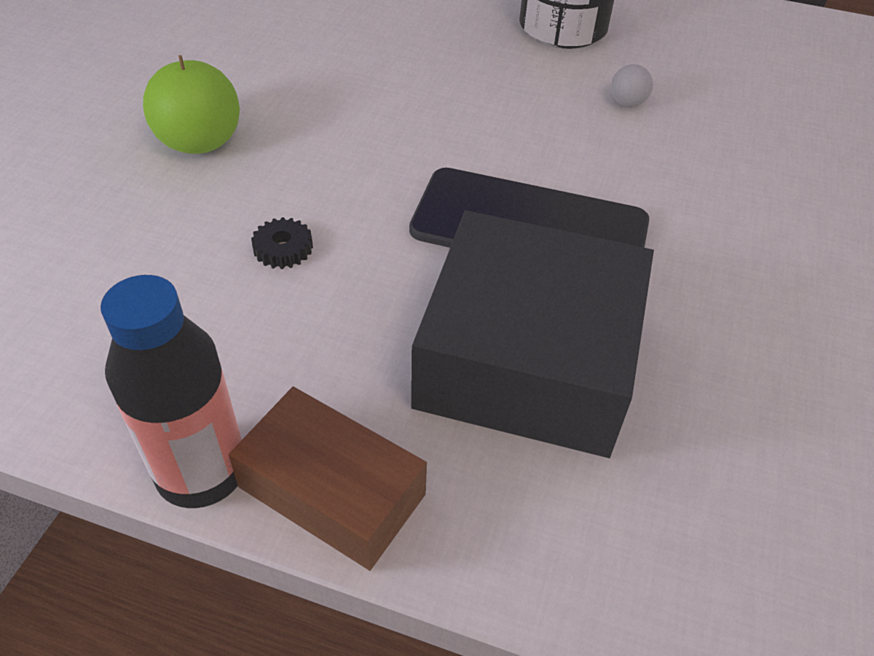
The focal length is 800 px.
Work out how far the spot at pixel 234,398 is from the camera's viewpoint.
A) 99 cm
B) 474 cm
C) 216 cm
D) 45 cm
D
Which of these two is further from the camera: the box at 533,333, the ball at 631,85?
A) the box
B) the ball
B
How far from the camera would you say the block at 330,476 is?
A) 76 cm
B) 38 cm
B
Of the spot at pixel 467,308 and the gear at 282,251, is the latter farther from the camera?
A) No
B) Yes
B
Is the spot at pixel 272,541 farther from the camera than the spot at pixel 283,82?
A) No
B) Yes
A
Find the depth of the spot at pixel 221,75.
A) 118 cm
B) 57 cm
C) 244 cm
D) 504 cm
B
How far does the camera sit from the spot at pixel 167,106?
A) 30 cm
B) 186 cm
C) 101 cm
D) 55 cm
D
